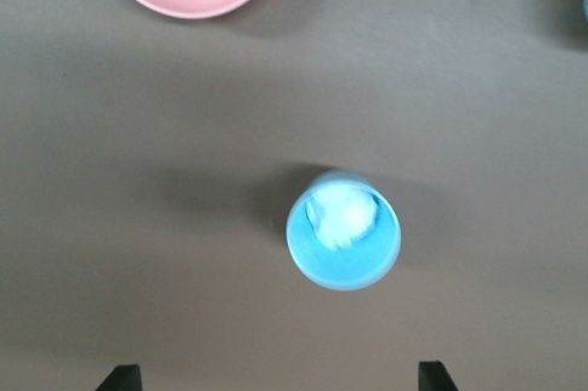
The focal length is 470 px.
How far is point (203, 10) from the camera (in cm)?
31.6
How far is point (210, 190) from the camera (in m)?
0.396
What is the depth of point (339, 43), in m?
0.359
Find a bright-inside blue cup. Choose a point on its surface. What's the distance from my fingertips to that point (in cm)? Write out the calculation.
Where the fingertips would meet: pixel (281, 368), depth ≈ 16.4 cm
Bright-inside blue cup: pixel (356, 267), depth ≈ 35.8 cm
Ahead = object depth - fingertip depth = 35.8 - 16.4 = 19.4 cm
Right of the fingertips ≈ 4.4 cm
Down from the fingertips ≈ -0.6 cm
Total distance = √(ahead² + right² + down²) = √(19.4² + 4.4² + (-0.6)²) = 19.9 cm
